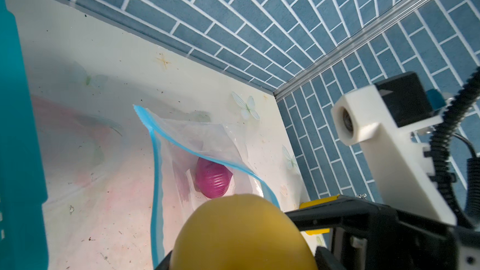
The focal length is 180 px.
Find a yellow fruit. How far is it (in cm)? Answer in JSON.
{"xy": [245, 248], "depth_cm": 7.1}
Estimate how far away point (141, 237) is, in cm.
24.3
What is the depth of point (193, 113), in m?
0.386
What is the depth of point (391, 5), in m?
0.532
